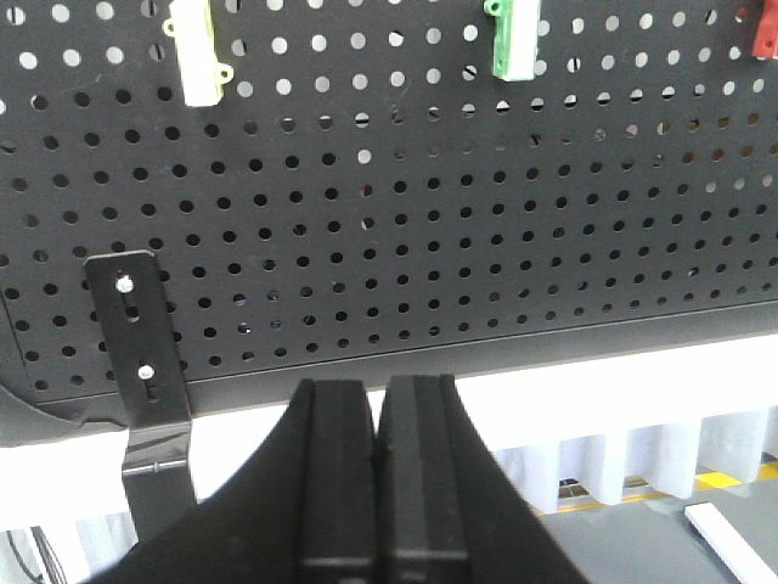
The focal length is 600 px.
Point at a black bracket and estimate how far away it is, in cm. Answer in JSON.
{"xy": [140, 347], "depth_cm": 27.6}
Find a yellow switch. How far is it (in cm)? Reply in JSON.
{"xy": [201, 55], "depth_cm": 22.5}
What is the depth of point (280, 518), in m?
0.070
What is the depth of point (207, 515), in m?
0.070
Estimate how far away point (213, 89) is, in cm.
22.9
